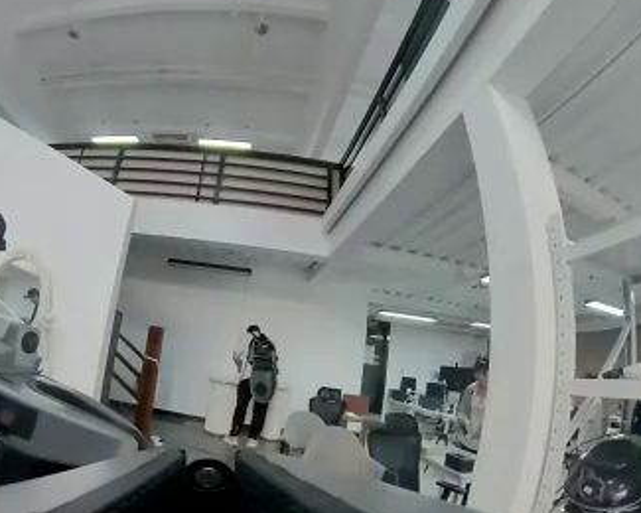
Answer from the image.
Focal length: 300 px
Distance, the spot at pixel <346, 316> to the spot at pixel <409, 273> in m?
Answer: 1.12
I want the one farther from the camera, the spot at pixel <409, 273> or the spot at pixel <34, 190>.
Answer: spot at pixel <409, 273>
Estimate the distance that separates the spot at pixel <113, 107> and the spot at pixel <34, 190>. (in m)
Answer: 5.39
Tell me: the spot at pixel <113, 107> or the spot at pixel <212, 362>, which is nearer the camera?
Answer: spot at pixel <212, 362>
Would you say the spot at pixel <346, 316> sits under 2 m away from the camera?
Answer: No.
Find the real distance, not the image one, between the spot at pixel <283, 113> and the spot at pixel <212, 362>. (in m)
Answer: 5.02
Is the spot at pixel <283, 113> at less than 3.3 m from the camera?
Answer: No.
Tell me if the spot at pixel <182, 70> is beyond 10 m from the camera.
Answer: No.
